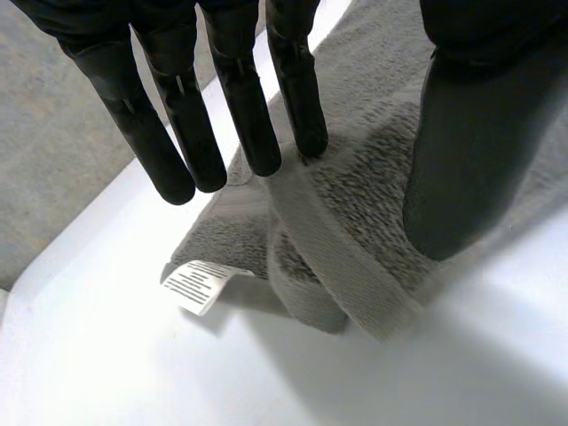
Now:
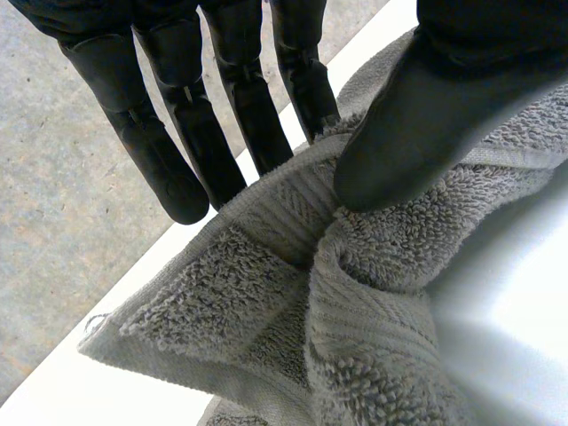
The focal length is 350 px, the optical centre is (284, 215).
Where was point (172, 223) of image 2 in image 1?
hidden
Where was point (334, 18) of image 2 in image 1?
out of view
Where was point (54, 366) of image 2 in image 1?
[70, 241]
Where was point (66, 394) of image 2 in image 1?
[91, 260]
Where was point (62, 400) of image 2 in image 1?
[88, 265]
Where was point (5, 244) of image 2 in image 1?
[6, 113]
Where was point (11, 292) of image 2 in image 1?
[18, 166]
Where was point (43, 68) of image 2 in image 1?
out of view
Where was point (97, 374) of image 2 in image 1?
[122, 242]
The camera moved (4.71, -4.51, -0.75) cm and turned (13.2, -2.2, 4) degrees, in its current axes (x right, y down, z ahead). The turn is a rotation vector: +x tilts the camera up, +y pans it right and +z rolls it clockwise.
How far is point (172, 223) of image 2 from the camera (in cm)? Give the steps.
Match in image 1: hidden, so can't triangulate
Depth by eye ≈ 66.0 cm
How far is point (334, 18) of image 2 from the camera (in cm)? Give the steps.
Match in image 1: out of view, so can't triangulate
Depth by eye ≈ 80.5 cm
